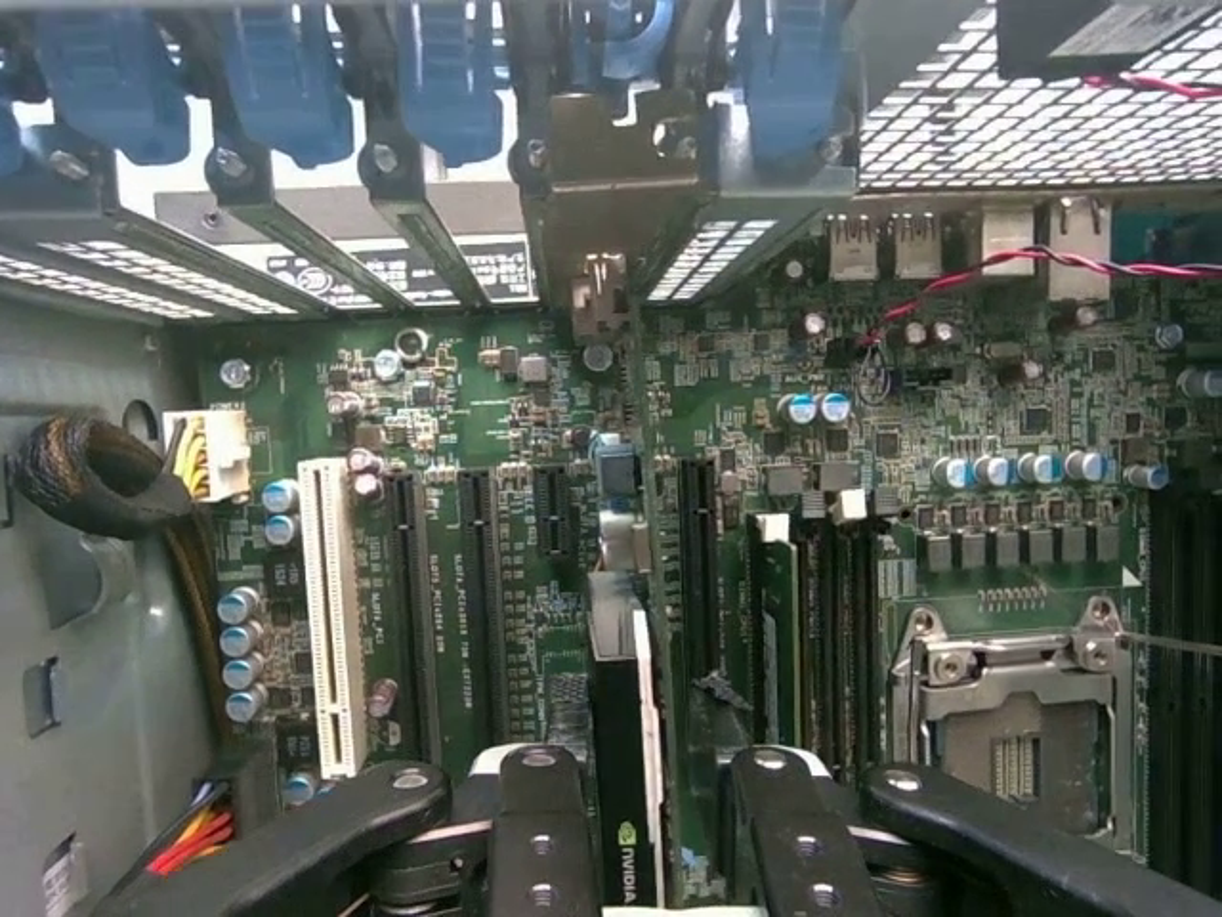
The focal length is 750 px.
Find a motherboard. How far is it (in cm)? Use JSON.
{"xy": [863, 533], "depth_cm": 21.1}
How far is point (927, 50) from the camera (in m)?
0.105
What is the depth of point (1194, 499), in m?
0.222
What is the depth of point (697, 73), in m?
0.099
